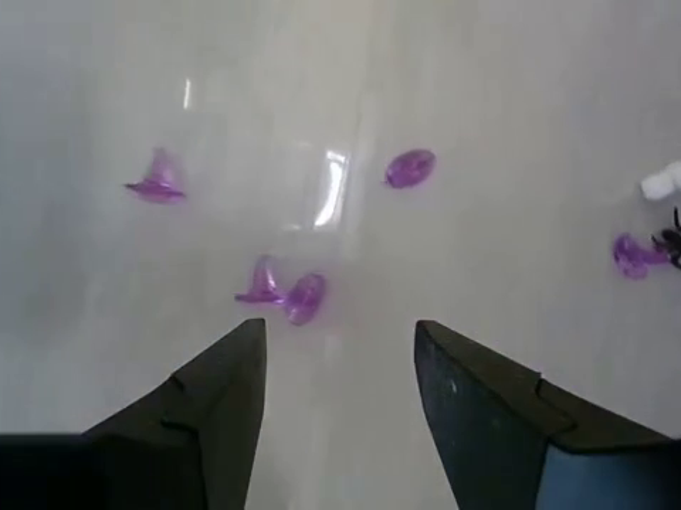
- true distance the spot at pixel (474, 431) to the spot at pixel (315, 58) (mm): 174
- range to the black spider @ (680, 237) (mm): 243
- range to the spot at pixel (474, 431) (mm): 79
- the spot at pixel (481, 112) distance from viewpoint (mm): 221
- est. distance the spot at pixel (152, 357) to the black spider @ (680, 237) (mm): 261
